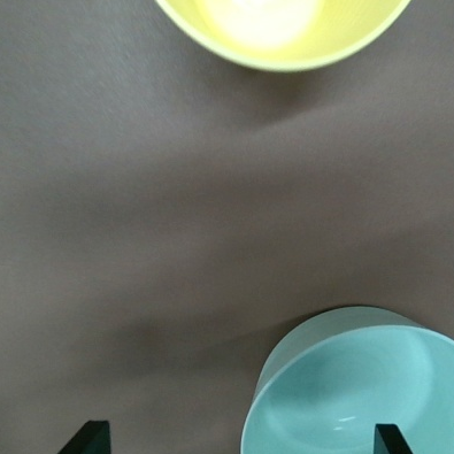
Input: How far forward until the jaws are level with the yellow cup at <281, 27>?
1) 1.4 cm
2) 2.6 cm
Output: 2
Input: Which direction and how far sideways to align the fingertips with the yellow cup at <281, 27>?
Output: Right 1.4 cm.
